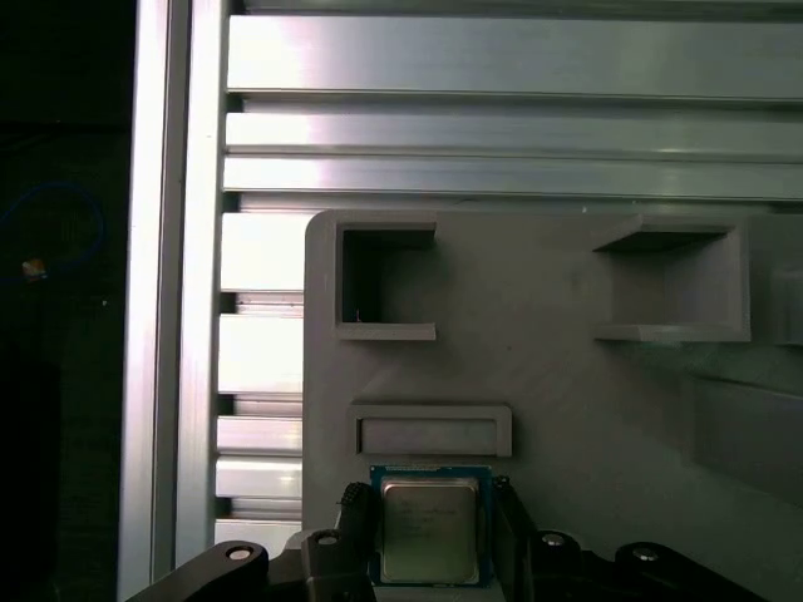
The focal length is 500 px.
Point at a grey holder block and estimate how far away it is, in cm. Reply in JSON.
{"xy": [679, 269], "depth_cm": 17.2}
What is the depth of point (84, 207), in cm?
105.7
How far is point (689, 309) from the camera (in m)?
0.167
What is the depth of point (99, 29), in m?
1.067
